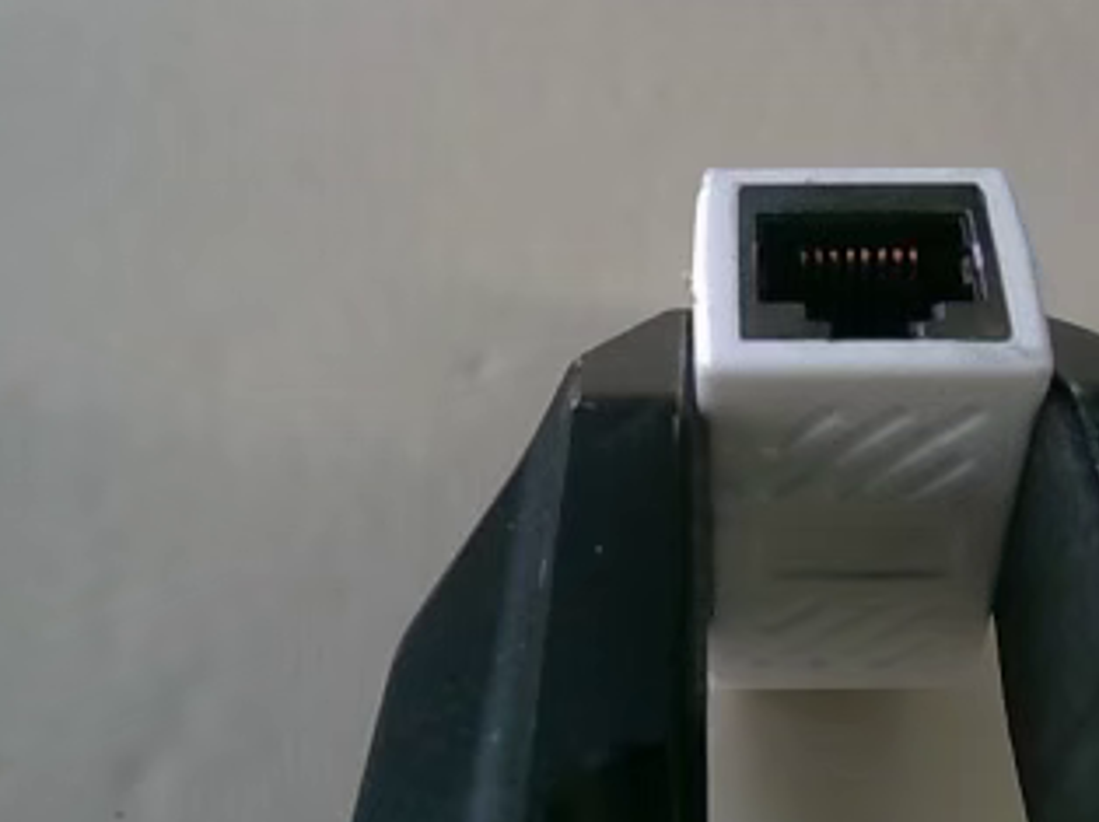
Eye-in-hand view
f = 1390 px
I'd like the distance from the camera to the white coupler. approx. 79 millimeters
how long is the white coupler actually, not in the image approx. 36 millimeters
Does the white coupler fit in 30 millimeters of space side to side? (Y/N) Y
